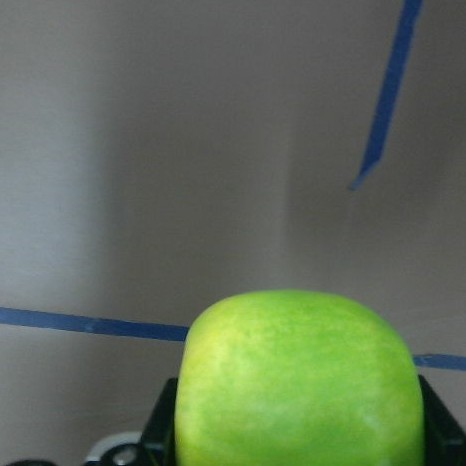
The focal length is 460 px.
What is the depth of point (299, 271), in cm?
23.7
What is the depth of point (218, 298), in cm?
23.6
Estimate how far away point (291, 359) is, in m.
0.145
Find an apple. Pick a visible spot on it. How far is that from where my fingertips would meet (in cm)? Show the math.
Where the fingertips would meet: pixel (292, 396), depth ≈ 16.0 cm
Apple: pixel (297, 378), depth ≈ 14.2 cm
Forward = object depth − fingertip depth = 14.2 − 16.0 = -1.8 cm
Right of the fingertips ≈ 0.0 cm
Down from the fingertips ≈ -1.2 cm
Total distance = √(forward² + right² + down²) = √((-1.8)² + 0.0² + (-1.2)²) = 2.2 cm
